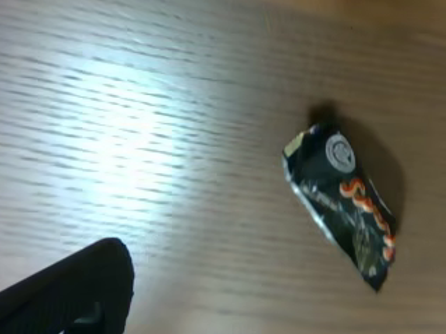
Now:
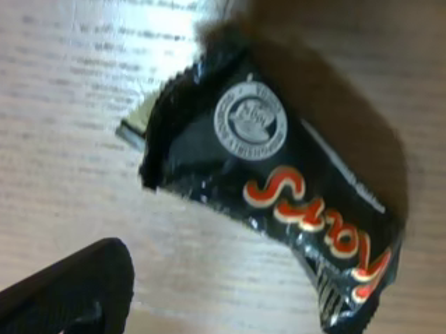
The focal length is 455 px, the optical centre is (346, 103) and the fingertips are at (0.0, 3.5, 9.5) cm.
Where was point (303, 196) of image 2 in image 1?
[364, 192]
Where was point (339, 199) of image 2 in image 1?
[374, 201]
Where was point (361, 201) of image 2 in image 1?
[382, 206]
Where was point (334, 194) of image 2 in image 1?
[373, 198]
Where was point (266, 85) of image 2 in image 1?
[344, 137]
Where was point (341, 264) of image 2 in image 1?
[380, 232]
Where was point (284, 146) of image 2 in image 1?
[355, 167]
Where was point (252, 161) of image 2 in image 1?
[344, 173]
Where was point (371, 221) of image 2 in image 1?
[387, 217]
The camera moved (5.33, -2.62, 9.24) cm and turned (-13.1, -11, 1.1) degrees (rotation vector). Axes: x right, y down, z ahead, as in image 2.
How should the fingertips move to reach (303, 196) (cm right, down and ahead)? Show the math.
Match in image 1: (364, 192)
Lens distortion: small
With the camera's turn undone = (364, 192) rotated by (13.1, 11, -1.1) degrees = (453, 86)
Parallax in x = 453 − 303 = 150 px
Pixels from centre = 453 − 346 = 107 px
Depth = (focal length × move right − pixels from centre × move ahead) / parallax = (455 × 5.33 − 107 × 9.24) / 150 = (2425.15 − 988.68) / 150 = 1436.47 / 150 = 9.6 cm
Right of the camera = (x − centre x) × depth / focal length = (303 − 346) × 9.6 / 455 = -0.9 cm
Down from the camera = (y − centre y) × depth / focal length = (196 − 103) × 9.6 / 455 = 2.0 cm
From the fingertips = (right, down, depth) − fingertips = (-0.9, 2.0, 9.6) − (0.0, 3.5, 9.5) = (-0.9, -1.5, 0.1) cm
Between the fingers? maybe
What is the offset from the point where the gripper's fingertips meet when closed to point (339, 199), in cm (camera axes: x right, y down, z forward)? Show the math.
Match in image 1: (374, 201)
Lens distortion: small
With the camera's turn undone = (374, 201) rotated by (13.1, 11, -1.1) degrees = (463, 95)
Parallax in x = 463 − 339 = 124 px
Pixels from centre = 463 − 346 = 117 px
Depth = (focal length × move right − pixels from centre × move ahead) / parallax = (455 × 5.33 − 117 × 9.24) / 124 = (2425.15 − 1081.08) / 124 = 1344.07 / 124 = 10.8 cm
Right of the camera = (x − centre x) × depth / focal length = (339 − 346) × 10.8 / 455 = -0.2 cm
Down from the camera = (y − centre y) × depth / focal length = (199 − 103) × 10.8 / 455 = 2.3 cm
From the fingertips = (right, down, depth) − fingertips = (-0.2, 2.3, 10.8) − (0.0, 3.5, 9.5) = (-0.2, -1.2, 1.3) cm
Between the fingers? no
